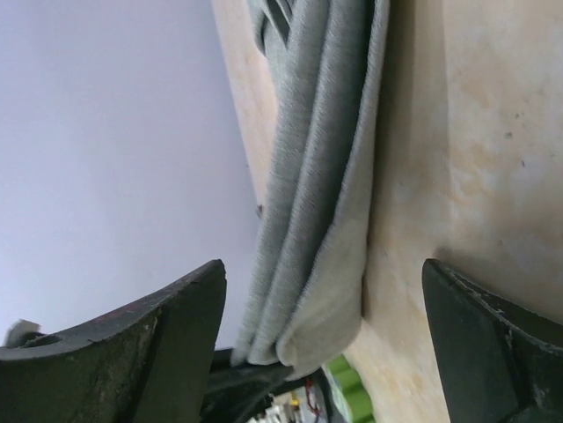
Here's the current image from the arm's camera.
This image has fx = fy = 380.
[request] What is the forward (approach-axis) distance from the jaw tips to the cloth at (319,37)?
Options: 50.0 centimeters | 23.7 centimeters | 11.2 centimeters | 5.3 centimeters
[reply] 5.3 centimeters
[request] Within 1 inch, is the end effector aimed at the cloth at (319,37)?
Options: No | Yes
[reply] No
